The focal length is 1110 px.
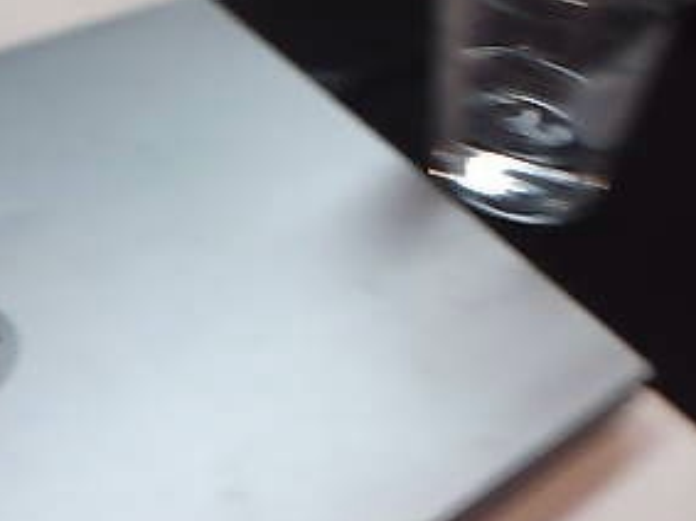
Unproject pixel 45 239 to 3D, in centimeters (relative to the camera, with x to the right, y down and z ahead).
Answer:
(-8.9, -0.6, 32.9)

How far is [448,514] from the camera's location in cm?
28.0

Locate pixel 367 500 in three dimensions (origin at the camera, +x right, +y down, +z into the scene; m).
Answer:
(0.005, 0.058, 0.280)

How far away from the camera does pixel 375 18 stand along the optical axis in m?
0.46

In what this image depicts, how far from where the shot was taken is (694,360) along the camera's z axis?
34.4cm

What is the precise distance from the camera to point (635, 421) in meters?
0.33

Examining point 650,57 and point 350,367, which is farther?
point 650,57

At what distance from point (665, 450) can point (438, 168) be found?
12.1cm

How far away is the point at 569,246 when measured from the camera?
371 millimetres

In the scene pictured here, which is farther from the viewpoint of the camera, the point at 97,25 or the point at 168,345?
the point at 97,25

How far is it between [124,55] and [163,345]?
13.6cm

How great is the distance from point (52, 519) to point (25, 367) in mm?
46

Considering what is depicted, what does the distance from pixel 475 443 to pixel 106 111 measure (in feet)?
0.56

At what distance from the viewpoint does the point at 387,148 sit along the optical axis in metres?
0.38

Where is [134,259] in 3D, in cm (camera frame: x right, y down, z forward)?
(-6.2, 0.0, 32.7)

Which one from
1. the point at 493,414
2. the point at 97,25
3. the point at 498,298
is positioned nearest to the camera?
the point at 493,414

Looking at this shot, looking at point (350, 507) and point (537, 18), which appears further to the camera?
point (537, 18)

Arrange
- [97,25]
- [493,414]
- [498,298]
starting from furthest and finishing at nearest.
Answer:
[97,25]
[498,298]
[493,414]

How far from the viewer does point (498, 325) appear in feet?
1.06

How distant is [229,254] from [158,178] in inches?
1.56

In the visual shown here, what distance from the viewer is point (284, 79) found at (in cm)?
39.7

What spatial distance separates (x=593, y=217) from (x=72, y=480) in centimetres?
19.7

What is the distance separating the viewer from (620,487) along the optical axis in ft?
1.03
